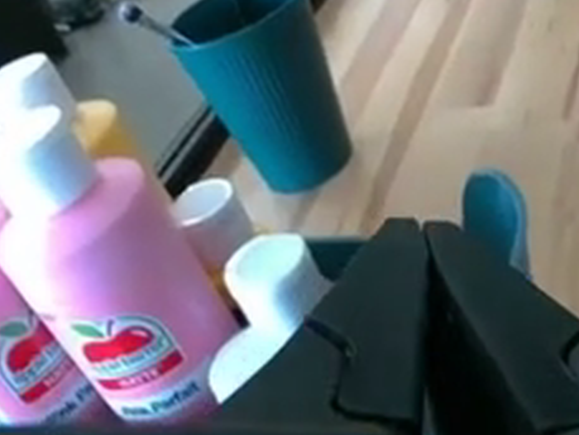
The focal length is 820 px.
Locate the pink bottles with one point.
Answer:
(104,289)

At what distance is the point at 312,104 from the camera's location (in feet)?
1.44

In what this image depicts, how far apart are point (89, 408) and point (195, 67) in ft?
0.64

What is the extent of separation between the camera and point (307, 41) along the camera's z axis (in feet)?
1.38

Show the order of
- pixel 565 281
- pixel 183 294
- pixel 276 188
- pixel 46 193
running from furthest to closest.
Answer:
pixel 276 188
pixel 565 281
pixel 183 294
pixel 46 193

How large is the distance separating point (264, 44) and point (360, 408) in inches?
14.03

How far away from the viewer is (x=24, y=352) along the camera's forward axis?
266 millimetres

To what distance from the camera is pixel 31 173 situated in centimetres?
22.9

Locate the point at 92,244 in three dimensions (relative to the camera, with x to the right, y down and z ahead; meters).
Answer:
(-0.054, 0.007, 0.232)

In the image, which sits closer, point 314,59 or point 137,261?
point 137,261

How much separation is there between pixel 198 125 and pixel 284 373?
485 mm

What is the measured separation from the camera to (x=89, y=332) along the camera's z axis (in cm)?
24.6

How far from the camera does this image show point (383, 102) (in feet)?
1.67

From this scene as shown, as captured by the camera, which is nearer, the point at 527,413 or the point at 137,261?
the point at 527,413

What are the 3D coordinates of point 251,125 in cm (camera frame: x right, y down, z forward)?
(-2.0, -5.0, 43.9)

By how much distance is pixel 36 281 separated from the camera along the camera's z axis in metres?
0.24

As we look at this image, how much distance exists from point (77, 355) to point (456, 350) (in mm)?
192

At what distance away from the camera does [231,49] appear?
0.40 metres
